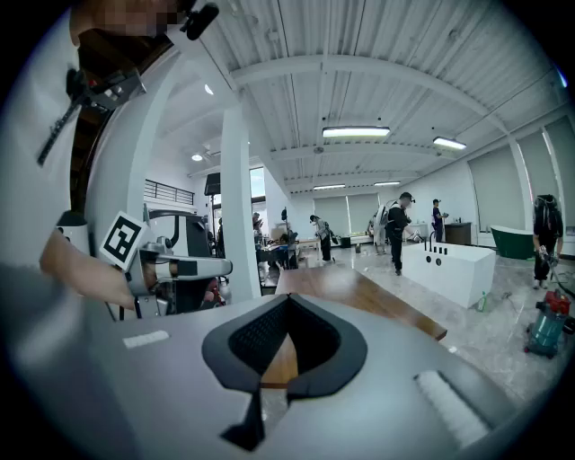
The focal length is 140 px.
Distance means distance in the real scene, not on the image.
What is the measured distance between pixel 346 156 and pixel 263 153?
2.285 meters

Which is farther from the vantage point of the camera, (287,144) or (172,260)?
(287,144)

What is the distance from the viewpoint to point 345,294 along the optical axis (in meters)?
0.645

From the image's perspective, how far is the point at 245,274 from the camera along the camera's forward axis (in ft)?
4.037

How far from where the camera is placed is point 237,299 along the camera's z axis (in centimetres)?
124.8

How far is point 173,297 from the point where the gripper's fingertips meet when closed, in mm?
174

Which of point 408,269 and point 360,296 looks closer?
point 360,296

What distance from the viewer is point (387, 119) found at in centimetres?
172.4

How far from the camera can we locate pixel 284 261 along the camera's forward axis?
5.699 feet

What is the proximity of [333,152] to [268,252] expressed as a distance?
248.4 centimetres

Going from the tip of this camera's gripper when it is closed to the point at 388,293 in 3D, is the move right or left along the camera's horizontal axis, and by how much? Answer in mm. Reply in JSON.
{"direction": "right", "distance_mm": 508}

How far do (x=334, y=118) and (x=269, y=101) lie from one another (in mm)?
1125

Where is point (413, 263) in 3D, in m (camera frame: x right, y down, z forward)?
(2.134, 0.613, 1.799)

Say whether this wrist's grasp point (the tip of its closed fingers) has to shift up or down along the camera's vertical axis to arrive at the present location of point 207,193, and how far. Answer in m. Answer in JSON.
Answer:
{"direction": "up", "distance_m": 0.553}

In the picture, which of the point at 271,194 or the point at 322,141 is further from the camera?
the point at 271,194

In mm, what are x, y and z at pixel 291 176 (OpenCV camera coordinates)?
(84, -1794, 4550)

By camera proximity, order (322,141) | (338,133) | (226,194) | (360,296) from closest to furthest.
(360,296)
(226,194)
(338,133)
(322,141)

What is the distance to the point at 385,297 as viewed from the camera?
525 millimetres

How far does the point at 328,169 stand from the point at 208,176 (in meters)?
3.557

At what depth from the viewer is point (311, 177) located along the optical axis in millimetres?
4589

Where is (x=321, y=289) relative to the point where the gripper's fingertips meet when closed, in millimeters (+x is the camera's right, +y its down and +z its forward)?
(195, 309, 636)

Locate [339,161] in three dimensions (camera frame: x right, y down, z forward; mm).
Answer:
(1441, -1924, 3550)

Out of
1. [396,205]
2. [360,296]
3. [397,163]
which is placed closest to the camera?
[360,296]

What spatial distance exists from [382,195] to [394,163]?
1365mm

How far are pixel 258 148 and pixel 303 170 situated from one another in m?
2.254

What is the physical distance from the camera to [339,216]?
4981 mm

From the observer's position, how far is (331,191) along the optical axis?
5.009 m
